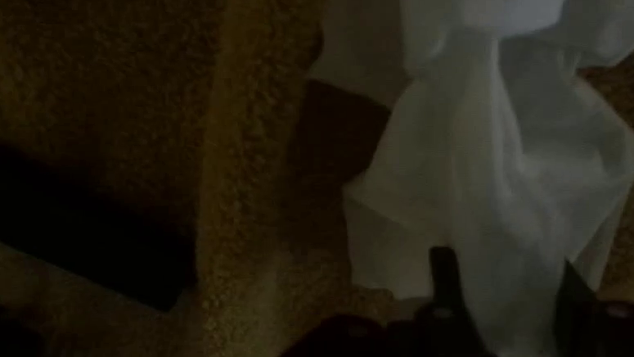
(1) Pick the nearer of the surface at (117, 73) and the surface at (215, 345).
A. the surface at (215, 345)
B. the surface at (117, 73)
Solution: B. the surface at (117, 73)
(2) How far does the surface at (362, 106) lie from the point of view of this shot?
A. 28 cm
B. 50 cm
C. 16 cm
D. 9 cm
Solution: C. 16 cm
(3) dist the surface at (111, 123) to the surface at (550, 69)?
A. 23 cm
B. 12 cm
Solution: B. 12 cm
(4) What distance separates the surface at (71, 88) from the camera?
A. 4 cm
B. 17 cm
C. 8 cm
Solution: B. 17 cm
(5) Distance of the surface at (125, 354) relative to the surface at (117, 73)?
A. 14 cm
B. 8 cm
C. 5 cm
Solution: A. 14 cm
(6) Is the surface at (550, 69) more distant from the camera than 6.9 cm?
A. No
B. Yes
Solution: B. Yes
(7) How far do you reckon the surface at (215, 345) is from the surface at (71, 88)?
A. 20 cm
B. 9 cm
Solution: B. 9 cm
(8) Estimate the camera's range to the surface at (125, 354).
A. 26 cm
B. 52 cm
Solution: A. 26 cm
